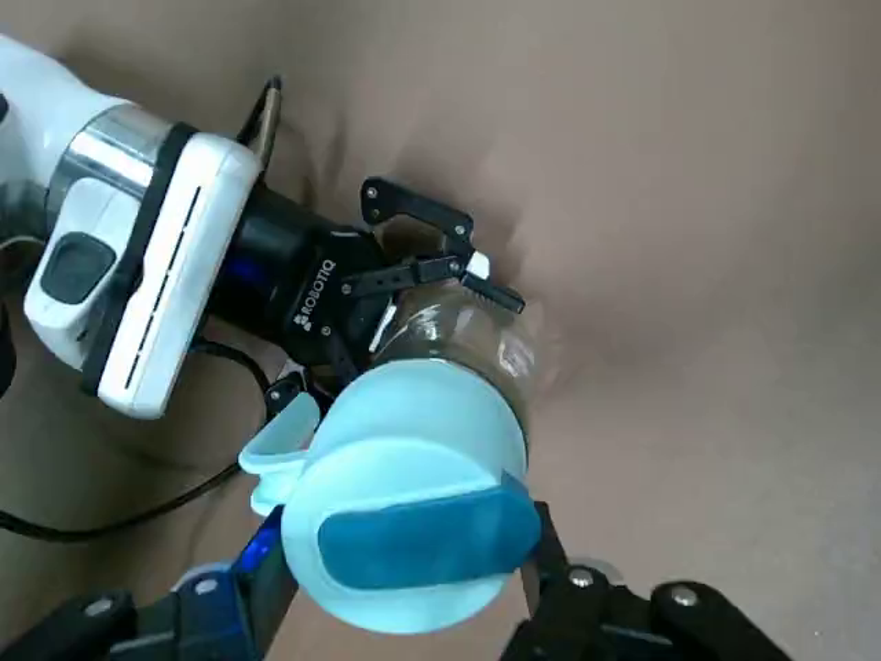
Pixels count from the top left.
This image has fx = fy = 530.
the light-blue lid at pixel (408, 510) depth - 121 millimetres
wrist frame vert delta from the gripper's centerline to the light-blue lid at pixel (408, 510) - up 18 millimetres
